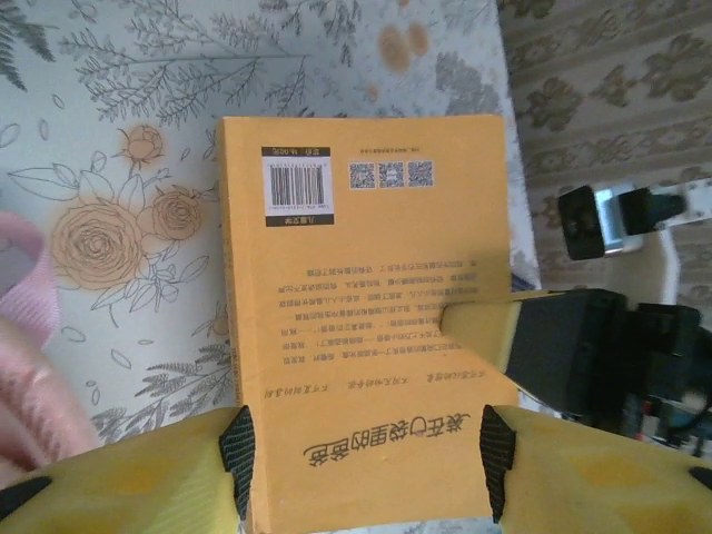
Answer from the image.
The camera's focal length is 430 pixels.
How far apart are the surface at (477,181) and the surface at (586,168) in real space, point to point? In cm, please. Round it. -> 41 cm.
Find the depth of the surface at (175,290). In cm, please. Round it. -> 23 cm.
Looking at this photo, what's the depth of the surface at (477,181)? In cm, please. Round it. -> 23 cm.
